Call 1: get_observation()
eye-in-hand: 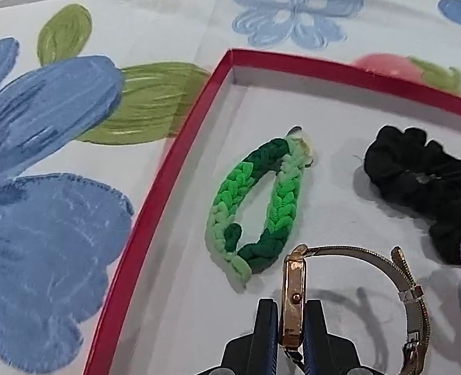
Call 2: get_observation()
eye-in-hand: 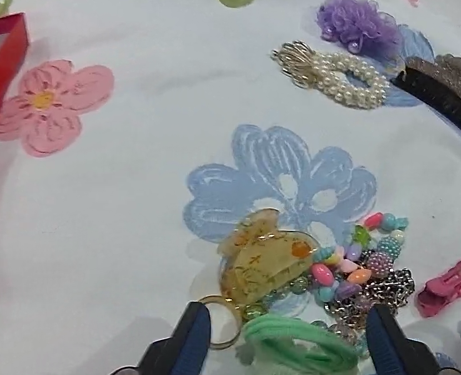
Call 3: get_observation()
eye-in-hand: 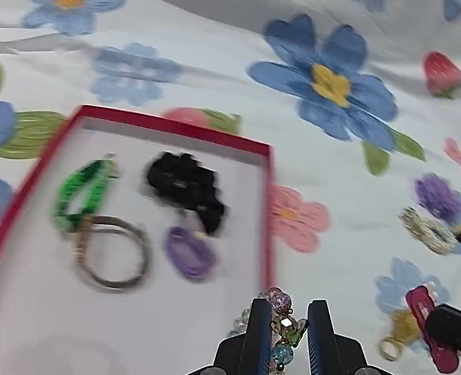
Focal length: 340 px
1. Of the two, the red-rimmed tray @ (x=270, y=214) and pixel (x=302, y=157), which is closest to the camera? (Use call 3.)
The red-rimmed tray @ (x=270, y=214)
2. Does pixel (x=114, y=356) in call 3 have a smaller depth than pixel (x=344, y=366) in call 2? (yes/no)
No
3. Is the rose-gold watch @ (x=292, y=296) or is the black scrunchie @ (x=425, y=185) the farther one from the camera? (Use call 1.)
The black scrunchie
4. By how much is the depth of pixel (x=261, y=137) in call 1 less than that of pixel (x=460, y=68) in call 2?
5.0 cm
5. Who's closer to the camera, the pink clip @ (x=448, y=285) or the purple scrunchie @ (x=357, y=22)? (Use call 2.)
The pink clip
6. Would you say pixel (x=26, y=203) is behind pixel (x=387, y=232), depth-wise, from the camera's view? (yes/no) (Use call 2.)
No
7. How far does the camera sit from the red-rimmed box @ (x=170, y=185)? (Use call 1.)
16.8 cm
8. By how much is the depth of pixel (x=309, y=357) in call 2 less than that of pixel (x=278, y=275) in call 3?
16.3 cm
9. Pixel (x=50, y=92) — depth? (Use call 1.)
20.5 cm
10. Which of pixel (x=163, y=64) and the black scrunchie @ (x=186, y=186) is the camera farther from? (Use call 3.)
Pixel (x=163, y=64)
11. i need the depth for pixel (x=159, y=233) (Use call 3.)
28.2 cm
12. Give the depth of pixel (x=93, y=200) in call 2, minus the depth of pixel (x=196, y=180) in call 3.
-15.1 cm
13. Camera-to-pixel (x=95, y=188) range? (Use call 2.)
16.3 cm
